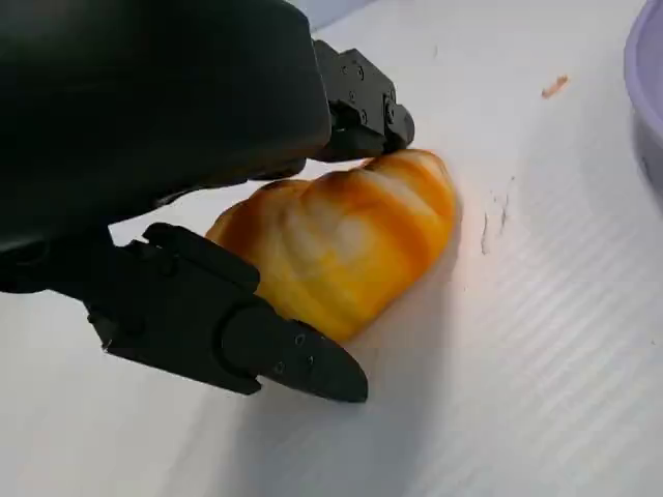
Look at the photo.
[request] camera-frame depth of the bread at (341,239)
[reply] 4.7 inches
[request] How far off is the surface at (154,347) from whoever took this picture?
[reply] 3.1 inches
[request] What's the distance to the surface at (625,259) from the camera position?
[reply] 4.4 inches
